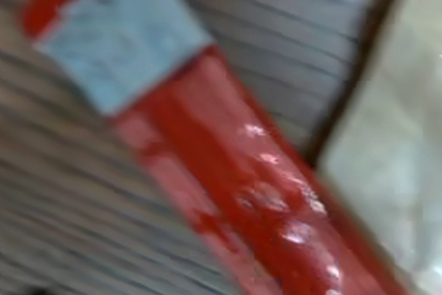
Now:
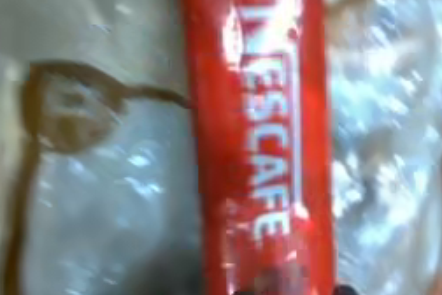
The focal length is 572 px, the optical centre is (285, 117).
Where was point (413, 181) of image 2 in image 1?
out of view
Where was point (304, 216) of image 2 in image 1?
out of view
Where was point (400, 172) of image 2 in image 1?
out of view
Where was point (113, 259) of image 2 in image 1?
out of view
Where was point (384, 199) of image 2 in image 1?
out of view
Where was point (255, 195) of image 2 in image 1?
out of view
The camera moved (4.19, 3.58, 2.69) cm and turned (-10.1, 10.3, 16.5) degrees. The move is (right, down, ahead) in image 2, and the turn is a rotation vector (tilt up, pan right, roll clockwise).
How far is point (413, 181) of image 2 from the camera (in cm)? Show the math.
In image 1: out of view, so can't triangulate
Depth ≈ 15.6 cm
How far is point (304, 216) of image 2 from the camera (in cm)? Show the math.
In image 1: out of view, so can't triangulate
Depth ≈ 12.7 cm
